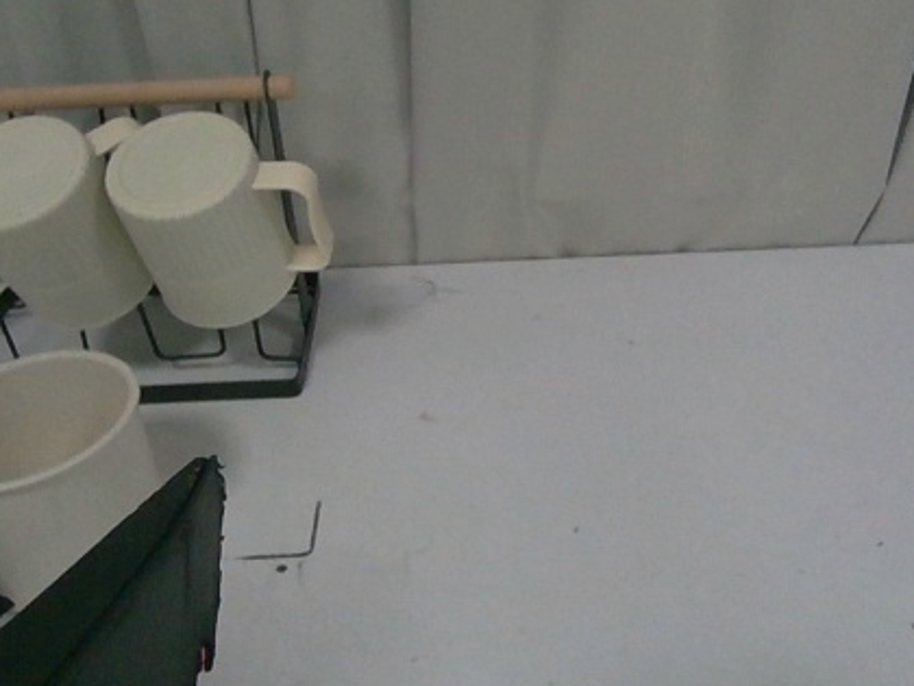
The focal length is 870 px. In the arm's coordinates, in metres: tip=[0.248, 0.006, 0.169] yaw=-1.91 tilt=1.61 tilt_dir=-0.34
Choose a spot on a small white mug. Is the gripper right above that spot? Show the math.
Small white mug: at (25, 181)
Where the gripper would land: below the picture
Offset right in the picture ≈ -0.231 m
Offset up in the picture ≈ 0.317 m
Picture right, in the arm's axes = (cos(yaw), sin(yaw)) = (cos(-1.91), sin(-1.91)) = (-0.333, -0.943)
Picture up, in the arm's axes = (-sin(yaw), cos(yaw)) = (0.943, -0.333)
Move = offset right × picture right + offset up × picture up = -0.231 × (-0.333, -0.943) + 0.317 × (0.943, -0.333) = (0.376, 0.112) m
New position = tip + move = (0.248, 0.006) + (0.376, 0.112) = (0.624, 0.118) m
Length of the move = √(0.376² + 0.112²) = 0.392 m
Lined up (within 0.02 m)? 0.392 ≥ 0.02, so no
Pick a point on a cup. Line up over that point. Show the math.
Cup: at (35, 451)
Where the gripper would land: below the picture
Offset right in the picture ≈ -0.229 m
Offset up in the picture ≈ 0.255 m
Picture right, in the arm's axes = (cos(yaw), sin(yaw)) = (cos(-1.91), sin(-1.91)) = (-0.333, -0.943)
Picture up, in the arm's axes = (-sin(yaw), cos(yaw)) = (0.943, -0.333)
Move = offset right × picture right + offset up × picture up = -0.229 × (-0.333, -0.943) + 0.255 × (0.943, -0.333) = (0.317, 0.131) m
New position = tip + move = (0.248, 0.006) + (0.317, 0.131) = (0.565, 0.137) m
Length of the move = √(0.317² + 0.131²) = 0.343 m
Lined up before the move (within 0.02 m)? 0.343 ≥ 0.02, so no
